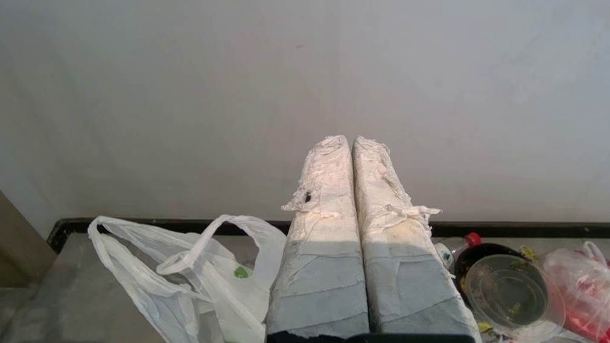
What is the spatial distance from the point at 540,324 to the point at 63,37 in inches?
35.90

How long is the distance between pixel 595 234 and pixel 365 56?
696mm

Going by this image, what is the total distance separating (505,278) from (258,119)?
54.3cm

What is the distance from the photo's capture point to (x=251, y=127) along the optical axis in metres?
0.705

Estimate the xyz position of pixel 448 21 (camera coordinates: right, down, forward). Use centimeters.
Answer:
(20.5, -21.5, 55.3)

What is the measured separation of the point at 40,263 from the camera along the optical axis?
2.777 feet

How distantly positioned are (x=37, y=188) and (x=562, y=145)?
1.056 metres

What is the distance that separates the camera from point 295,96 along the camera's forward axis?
65.4 centimetres

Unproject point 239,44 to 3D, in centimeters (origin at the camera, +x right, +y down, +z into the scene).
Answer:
(-9.9, -19.2, 59.3)

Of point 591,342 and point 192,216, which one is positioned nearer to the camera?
point 591,342

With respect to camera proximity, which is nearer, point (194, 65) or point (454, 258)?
point (194, 65)

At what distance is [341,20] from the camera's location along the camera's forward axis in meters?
0.560

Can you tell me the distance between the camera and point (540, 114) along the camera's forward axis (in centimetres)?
65.5

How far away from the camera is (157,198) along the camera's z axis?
85.6 centimetres

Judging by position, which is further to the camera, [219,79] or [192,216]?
[192,216]

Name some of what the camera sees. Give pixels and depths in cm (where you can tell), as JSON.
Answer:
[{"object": "trash bag", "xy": [193, 290]}, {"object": "bowl", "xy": [501, 290], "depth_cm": 70.4}, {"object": "red-filled bag", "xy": [609, 304], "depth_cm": 67.4}]

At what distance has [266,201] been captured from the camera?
845 millimetres

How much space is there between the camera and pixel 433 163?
0.745m
